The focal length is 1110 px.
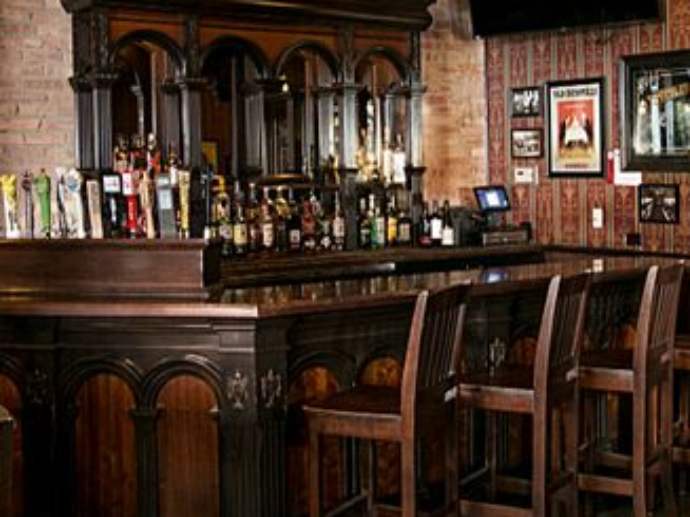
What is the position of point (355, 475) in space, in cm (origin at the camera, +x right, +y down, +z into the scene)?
(5, 88, 460)

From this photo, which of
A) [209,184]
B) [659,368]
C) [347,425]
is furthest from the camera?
[209,184]

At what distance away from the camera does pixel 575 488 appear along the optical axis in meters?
4.49

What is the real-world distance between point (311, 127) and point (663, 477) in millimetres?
3679

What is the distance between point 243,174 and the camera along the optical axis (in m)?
7.17

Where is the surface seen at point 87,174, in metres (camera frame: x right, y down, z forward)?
(-1.51, -0.50, 6.66)

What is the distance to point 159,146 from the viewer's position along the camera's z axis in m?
7.00

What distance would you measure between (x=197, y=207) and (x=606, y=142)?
109 inches

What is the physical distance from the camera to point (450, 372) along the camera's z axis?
160 inches

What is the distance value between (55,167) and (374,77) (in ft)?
7.76

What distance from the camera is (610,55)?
7322mm

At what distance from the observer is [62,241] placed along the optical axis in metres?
4.59

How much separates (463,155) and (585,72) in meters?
1.25

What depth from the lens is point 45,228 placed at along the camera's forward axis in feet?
16.2

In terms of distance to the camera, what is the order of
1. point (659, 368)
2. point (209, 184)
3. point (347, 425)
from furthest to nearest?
point (209, 184) > point (659, 368) > point (347, 425)

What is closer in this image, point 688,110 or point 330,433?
point 330,433

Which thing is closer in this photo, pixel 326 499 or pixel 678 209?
pixel 326 499

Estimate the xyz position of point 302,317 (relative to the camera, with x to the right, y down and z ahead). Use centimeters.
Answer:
(-16, 23, 433)

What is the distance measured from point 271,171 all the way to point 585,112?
2.20m

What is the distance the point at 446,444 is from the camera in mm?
4131

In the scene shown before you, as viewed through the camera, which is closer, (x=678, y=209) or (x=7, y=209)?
(x=7, y=209)

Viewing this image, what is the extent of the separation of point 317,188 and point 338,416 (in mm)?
3570

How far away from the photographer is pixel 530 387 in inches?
170
